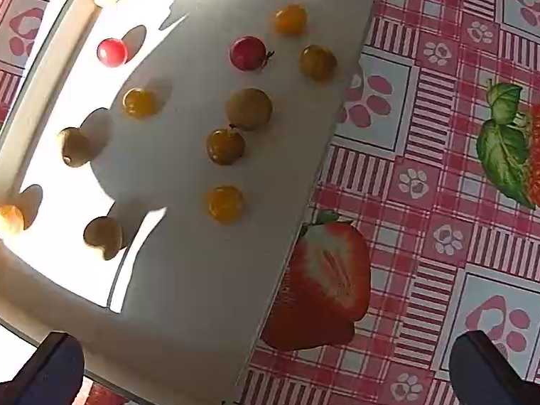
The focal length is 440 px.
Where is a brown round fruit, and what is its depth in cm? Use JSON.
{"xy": [249, 106], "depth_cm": 25.0}
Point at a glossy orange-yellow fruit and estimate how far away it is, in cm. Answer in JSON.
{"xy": [289, 20], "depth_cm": 26.2}
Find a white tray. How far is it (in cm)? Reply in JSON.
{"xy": [167, 321], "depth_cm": 25.9}
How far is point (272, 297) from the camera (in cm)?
22.4
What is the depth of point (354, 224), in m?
0.259
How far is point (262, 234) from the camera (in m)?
0.260
